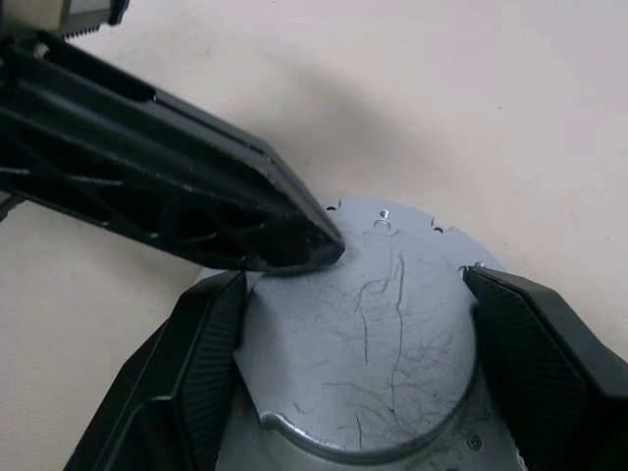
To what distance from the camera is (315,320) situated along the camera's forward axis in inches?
3.47

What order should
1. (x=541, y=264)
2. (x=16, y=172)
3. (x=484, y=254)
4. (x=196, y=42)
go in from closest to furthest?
(x=16, y=172) < (x=484, y=254) < (x=541, y=264) < (x=196, y=42)

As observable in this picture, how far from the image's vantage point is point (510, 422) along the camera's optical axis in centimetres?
7.4

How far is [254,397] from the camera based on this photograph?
0.078m

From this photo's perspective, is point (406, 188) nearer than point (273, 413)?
No

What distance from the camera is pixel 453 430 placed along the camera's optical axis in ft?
0.255

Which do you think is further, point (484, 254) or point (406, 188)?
point (406, 188)

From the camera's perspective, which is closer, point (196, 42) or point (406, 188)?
point (406, 188)

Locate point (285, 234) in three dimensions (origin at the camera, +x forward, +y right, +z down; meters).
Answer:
(0.087, -0.006, -0.001)

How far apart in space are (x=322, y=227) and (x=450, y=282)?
0.034 meters

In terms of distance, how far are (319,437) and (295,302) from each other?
29 millimetres

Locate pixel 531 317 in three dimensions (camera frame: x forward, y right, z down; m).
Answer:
(0.069, 0.040, 0.015)

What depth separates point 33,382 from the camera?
0.369 ft

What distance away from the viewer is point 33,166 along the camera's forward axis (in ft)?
0.222

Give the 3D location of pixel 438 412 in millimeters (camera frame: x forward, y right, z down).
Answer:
(77, 25, 35)

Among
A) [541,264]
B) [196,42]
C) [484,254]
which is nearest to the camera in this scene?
[484,254]

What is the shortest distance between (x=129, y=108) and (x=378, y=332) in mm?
68

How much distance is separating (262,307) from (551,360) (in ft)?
0.191

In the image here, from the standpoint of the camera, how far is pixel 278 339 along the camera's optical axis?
86 millimetres

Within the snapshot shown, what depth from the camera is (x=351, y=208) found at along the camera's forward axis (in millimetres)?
109

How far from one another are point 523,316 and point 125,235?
0.078 metres

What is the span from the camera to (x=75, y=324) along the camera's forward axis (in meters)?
0.123
